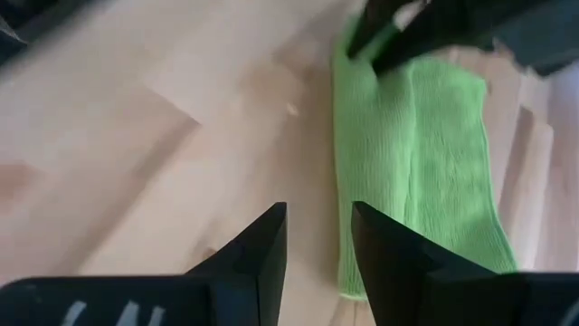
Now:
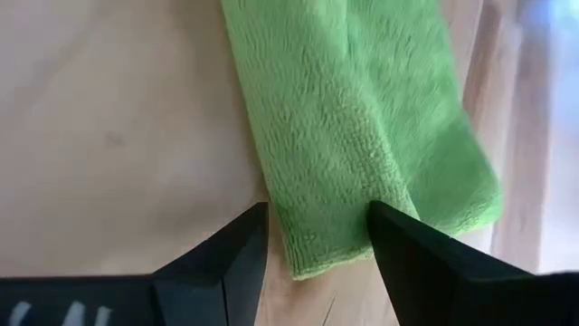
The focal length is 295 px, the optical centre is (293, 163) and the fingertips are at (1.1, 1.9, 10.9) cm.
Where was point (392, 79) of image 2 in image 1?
[442, 177]
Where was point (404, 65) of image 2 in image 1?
[453, 169]
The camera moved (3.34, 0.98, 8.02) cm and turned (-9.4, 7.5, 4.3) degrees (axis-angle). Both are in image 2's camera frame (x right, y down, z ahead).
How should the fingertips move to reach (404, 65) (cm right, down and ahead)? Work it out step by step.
Match in image 1: (453, 169)
Lens distortion: small
Corrected for the turn = (453, 169) rotated by (9.4, -7.5, -4.3) degrees = (406, 111)
Parallax in y = 111 - 65 = 46 px
Pixels from centre = 111 - 163 = -52 px
Depth = (focal length * move down - pixels from centre * move ahead) / parallax = (295 * 0.98 - (-52) * 8.02) / 46 = (289.1 - (-417.04)) / 46 = 706.14 / 46 = 15.4 cm
Right of the camera = (x - centre x) * depth / focal length = (404 - 293) * 15.4 / 295 = 5.8 cm
Down from the camera = (y - centre y) * depth / focal length = (65 - 163) * 15.4 / 295 = -5.1 cm
Offset = (right, down, depth) - fingertips = (5.8, -5.1, 15.4) - (1.1, 1.9, 10.9) = (4.7, -7.0, 4.5) cm
Would the fingertips close on that exact spot? no
